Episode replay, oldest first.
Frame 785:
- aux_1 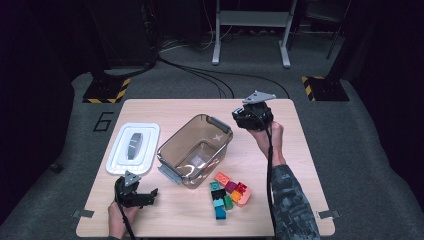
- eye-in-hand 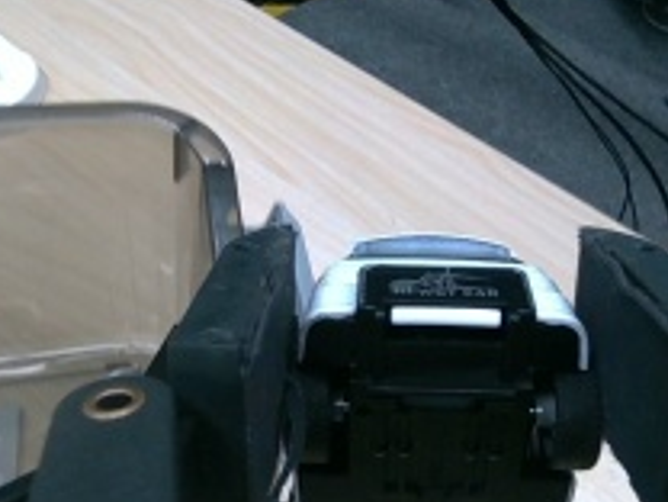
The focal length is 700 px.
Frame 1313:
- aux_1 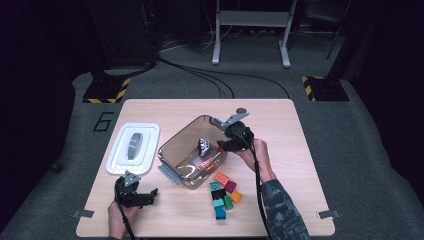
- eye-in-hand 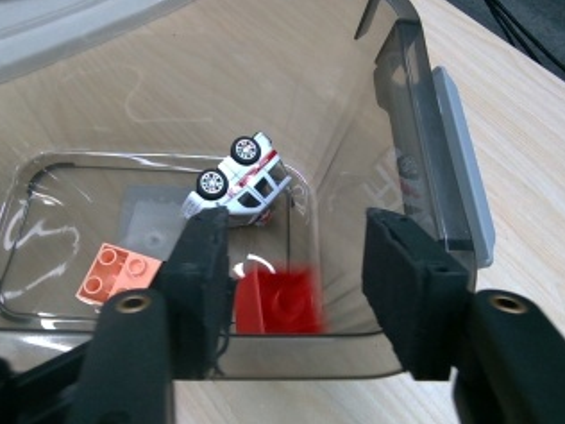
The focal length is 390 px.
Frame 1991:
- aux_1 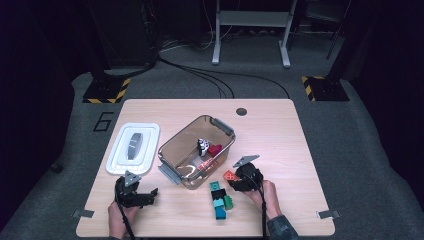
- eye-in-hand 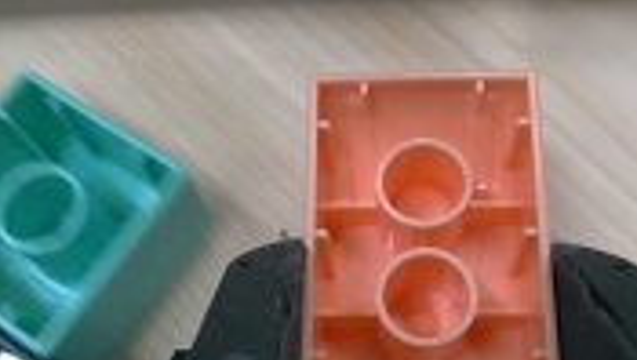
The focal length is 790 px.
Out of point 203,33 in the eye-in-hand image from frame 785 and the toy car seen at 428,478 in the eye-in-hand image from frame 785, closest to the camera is the toy car seen at 428,478 in the eye-in-hand image from frame 785.
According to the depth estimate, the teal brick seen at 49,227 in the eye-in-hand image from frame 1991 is 12 cm from the camera.
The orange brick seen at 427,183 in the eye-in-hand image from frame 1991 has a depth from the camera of 10 cm.
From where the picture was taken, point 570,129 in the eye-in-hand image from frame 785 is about 146 cm away.
